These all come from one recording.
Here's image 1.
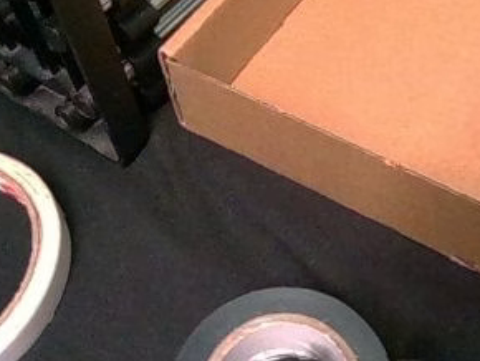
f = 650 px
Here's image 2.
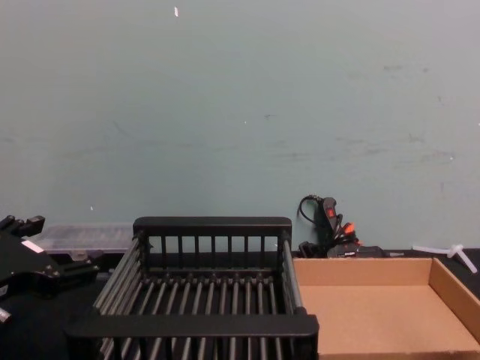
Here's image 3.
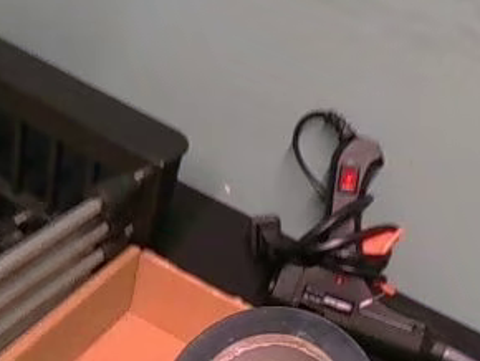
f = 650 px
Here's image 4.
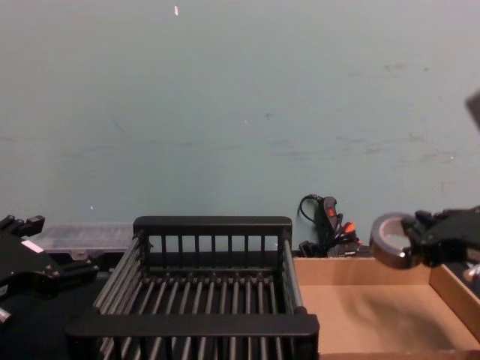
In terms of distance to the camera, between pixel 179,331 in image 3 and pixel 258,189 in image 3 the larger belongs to pixel 258,189 in image 3.
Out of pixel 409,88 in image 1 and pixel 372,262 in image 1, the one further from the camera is pixel 409,88 in image 1.
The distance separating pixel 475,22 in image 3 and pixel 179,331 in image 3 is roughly 21.1 centimeters.
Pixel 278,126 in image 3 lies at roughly 39.0 centimeters from the camera.
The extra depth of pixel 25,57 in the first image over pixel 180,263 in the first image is 3.6 centimeters.
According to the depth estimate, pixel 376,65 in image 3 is 34.3 centimeters from the camera.
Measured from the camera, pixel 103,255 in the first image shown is 22.6 centimeters away.
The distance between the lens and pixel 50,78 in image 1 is 24.9 centimeters.
